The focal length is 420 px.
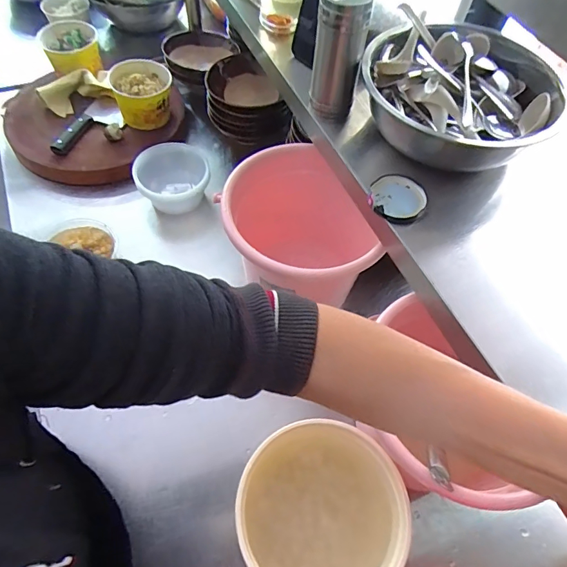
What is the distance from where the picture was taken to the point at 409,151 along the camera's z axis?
549 millimetres

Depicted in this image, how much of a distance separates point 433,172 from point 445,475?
381 mm

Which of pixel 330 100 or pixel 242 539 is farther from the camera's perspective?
pixel 330 100

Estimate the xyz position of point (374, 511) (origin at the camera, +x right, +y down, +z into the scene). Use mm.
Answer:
(122, 308, 568)

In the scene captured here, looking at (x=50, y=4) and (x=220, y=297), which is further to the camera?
(x=50, y=4)

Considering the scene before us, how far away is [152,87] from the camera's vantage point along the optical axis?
2.898ft

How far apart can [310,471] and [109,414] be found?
0.312 m

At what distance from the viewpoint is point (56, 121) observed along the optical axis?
921mm

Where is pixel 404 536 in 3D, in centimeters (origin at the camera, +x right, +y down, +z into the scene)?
(14.0, 29.1, 48.3)

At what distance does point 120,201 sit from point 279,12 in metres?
0.489

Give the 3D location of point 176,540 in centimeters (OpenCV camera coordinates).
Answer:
(-15.0, 35.8, 58.5)

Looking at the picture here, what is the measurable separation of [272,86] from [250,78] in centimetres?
6.3

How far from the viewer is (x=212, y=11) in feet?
3.562

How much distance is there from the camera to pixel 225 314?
25.4cm

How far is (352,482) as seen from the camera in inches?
23.08

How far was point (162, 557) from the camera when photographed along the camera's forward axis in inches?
22.54

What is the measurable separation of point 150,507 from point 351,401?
46.4 cm

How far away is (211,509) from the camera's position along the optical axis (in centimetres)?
60.8

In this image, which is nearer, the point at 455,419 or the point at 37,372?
the point at 37,372

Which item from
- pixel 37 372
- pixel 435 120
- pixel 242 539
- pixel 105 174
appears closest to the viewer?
pixel 37 372

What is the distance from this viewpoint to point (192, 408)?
2.175ft

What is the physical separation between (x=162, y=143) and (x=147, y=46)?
1.656ft

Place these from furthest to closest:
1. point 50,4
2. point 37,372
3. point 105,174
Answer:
1. point 50,4
2. point 105,174
3. point 37,372
